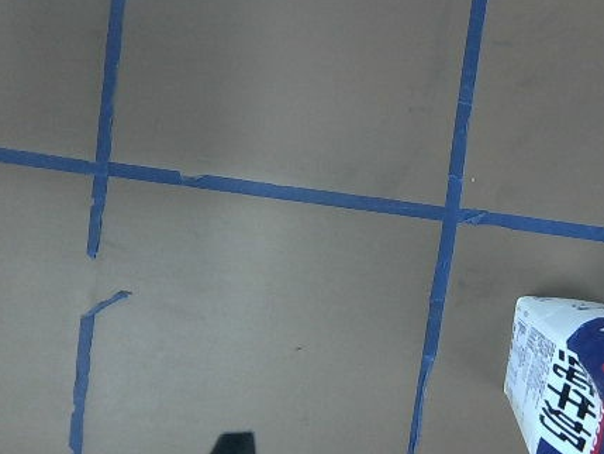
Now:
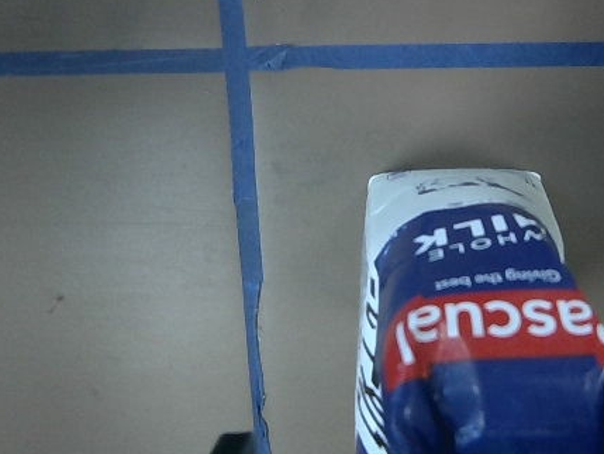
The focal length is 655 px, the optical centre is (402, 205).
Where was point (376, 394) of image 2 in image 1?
[562, 411]
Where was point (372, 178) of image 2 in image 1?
[521, 298]
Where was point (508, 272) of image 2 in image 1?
out of view
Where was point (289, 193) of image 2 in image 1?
[465, 300]
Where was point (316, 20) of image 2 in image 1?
[503, 199]
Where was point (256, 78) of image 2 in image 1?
[461, 227]
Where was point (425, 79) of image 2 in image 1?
[563, 243]
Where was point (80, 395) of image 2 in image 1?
[291, 420]
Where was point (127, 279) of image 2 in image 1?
[347, 342]
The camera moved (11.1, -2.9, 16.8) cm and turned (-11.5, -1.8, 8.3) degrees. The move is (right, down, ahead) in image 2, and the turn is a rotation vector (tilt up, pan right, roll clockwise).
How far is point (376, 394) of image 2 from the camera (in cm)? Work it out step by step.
Same point in image 1: (562, 411)
Lens distortion: small
Corrected for the turn = (562, 411) rotated by (11.5, 1.8, -8.3) degrees = (595, 249)
Disparity in x = 595 - 376 = 219 px
Pixels from centre = 595 - 402 = 193 px
Depth = (focal length * move right - pixels from centre * move ahead) / disparity = (655 * 11.1 - 193 * 16.8) / 219 = (7270.5 - 3242.4) / 219 = 4028.1 / 219 = 18.4 cm
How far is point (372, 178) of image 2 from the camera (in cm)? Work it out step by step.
Same point in image 1: (521, 298)
Lens distortion: small
Corrected for the turn = (521, 298) rotated by (11.5, 1.8, -8.3) degrees = (544, 147)
Disparity in x = 544 - 372 = 172 px
Pixels from centre = 544 - 402 = 142 px
Depth = (focal length * move right - pixels from centre * move ahead) / disparity = (655 * 11.1 - 142 * 16.8) / 172 = (7270.5 - 2385.6) / 172 = 4884.9 / 172 = 28.4 cm
